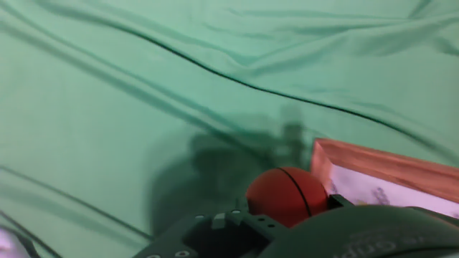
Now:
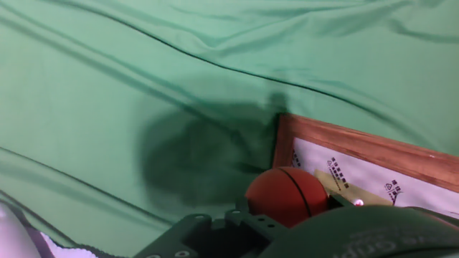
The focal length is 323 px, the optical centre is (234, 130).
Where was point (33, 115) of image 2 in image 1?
[50, 135]
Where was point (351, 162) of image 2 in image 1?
[402, 193]
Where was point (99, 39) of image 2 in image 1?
[124, 56]
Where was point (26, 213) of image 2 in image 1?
[35, 244]
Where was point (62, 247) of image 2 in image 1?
out of view
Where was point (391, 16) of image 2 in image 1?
[439, 35]
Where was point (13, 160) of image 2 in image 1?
[26, 185]
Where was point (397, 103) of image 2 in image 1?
[445, 129]
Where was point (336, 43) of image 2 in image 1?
[377, 63]
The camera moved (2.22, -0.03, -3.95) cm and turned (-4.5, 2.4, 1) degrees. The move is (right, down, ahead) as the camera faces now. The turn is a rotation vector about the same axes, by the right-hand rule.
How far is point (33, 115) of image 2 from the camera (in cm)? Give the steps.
In image 1: (50, 135)
Lens distortion: small
Without the rotation = (50, 135) rotated by (4.5, -2.4, -1) degrees = (31, 113)
Disparity in x = 31 - 33 = -2 px, too small to triangulate
Depth ~ 40.4 cm
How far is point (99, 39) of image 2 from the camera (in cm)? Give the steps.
In image 1: (124, 56)
Lens distortion: small
Without the rotation = (124, 56) rotated by (4.5, -2.4, -1) degrees = (105, 30)
Disparity in y = 30 - 39 = -9 px, too small to triangulate
Depth ~ 40.2 cm
